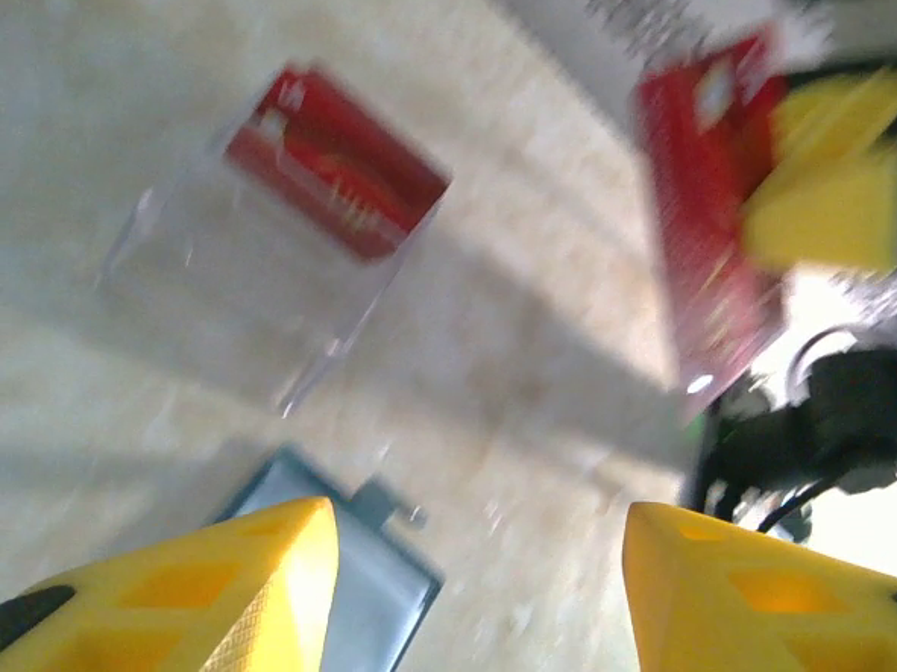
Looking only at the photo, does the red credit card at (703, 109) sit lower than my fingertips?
No.

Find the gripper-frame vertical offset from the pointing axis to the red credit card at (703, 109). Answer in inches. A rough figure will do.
The TCP, moving up or down in the end effector's frame to center on the red credit card at (703, 109), needs to go 2 in up.

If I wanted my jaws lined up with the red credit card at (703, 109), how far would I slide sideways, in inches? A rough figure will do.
Roughly 2 in to the right for the red credit card at (703, 109).

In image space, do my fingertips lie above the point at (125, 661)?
Yes.

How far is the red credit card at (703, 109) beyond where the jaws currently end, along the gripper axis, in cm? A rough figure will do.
The red credit card at (703, 109) is 7 cm ahead.

